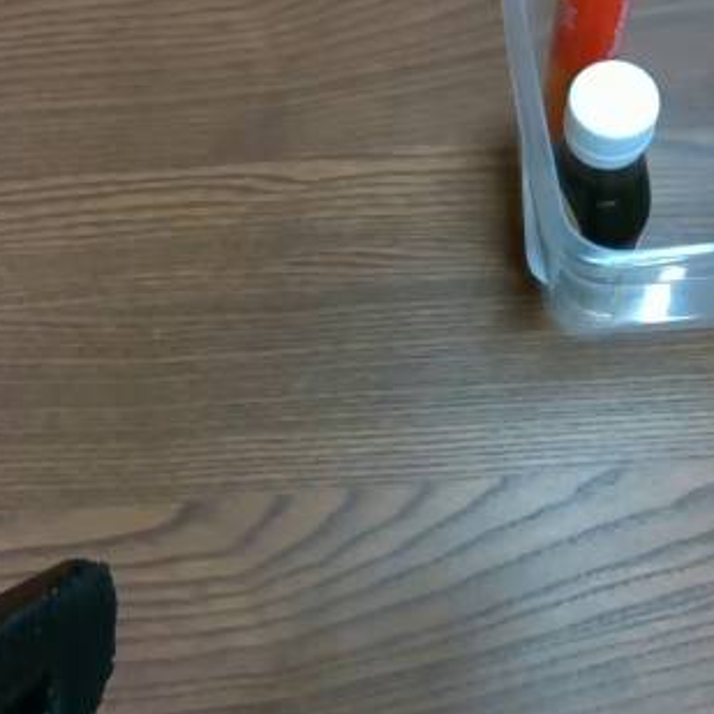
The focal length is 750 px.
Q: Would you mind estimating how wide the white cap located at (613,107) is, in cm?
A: I'd estimate 2.8 centimeters.
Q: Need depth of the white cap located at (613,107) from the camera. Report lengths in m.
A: It's about 0.239 meters away.
